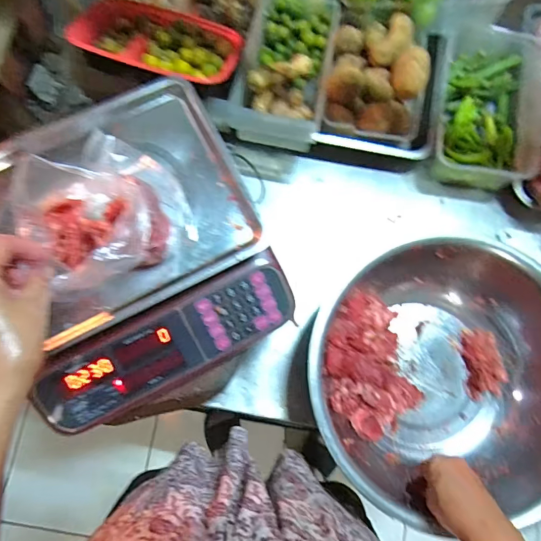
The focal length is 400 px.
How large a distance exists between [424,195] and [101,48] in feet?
1.776

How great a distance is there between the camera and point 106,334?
1.450 feet

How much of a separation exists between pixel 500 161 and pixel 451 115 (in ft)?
0.384

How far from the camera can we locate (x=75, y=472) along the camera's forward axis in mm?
1100

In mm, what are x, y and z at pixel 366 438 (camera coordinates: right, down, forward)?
(139, 246, 576)

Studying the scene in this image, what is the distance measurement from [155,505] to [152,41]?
0.585 meters

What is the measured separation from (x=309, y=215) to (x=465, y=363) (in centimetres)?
35.0

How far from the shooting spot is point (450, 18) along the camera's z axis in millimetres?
721

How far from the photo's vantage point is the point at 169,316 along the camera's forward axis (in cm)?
46.2

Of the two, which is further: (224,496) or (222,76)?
(222,76)

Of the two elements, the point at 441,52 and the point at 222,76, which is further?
the point at 441,52

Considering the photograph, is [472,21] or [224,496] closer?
[224,496]

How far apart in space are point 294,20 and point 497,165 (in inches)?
16.52

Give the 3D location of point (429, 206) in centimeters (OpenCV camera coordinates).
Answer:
(27.0, -10.9, 68.9)

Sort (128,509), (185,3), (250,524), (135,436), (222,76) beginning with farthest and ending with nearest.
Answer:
(135,436) → (185,3) → (222,76) → (128,509) → (250,524)

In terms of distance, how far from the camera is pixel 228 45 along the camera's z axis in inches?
22.71

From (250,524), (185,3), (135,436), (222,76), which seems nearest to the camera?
(250,524)

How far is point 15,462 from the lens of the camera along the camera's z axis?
1027 millimetres

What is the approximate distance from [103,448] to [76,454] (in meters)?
0.069

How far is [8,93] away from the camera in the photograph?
2.336 feet

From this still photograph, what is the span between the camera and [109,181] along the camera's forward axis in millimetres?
373

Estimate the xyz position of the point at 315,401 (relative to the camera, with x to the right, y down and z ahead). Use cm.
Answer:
(5.6, 16.4, 49.4)

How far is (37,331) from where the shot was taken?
300mm
